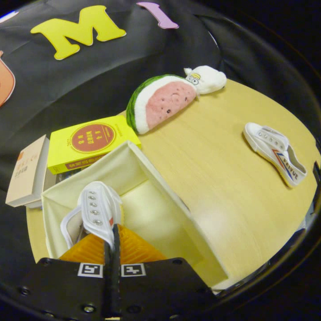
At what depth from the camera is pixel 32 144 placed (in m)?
0.37

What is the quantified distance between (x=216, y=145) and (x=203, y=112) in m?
0.17

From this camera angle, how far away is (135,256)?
3.21 inches

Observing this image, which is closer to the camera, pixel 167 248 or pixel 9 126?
pixel 167 248

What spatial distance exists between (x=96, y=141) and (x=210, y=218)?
0.36 meters

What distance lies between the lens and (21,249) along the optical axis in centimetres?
30.6

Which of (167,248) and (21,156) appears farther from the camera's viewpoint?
(21,156)

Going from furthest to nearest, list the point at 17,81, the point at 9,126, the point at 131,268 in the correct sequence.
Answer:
1. the point at 9,126
2. the point at 17,81
3. the point at 131,268

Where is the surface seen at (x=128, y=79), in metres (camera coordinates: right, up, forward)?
(-0.117, 0.452, 0.579)

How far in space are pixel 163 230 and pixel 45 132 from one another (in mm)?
640

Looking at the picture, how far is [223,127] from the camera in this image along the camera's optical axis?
1.386ft

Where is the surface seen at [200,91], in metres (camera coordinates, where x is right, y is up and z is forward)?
(0.185, 0.313, 0.509)

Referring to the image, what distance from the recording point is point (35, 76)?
0.30 meters

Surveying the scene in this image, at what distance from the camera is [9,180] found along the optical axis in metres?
0.44

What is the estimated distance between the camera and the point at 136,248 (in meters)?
0.09

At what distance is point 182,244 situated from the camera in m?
0.24

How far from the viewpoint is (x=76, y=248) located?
0.08 meters

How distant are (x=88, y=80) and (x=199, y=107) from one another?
472mm

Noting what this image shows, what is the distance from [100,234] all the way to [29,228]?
488 millimetres

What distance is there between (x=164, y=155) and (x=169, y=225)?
0.698 ft

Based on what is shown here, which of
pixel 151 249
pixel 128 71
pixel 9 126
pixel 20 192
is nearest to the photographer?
pixel 151 249

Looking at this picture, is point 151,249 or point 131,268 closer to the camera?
point 131,268

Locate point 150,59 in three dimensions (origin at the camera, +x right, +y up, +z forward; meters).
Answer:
(0.006, 0.595, 0.562)
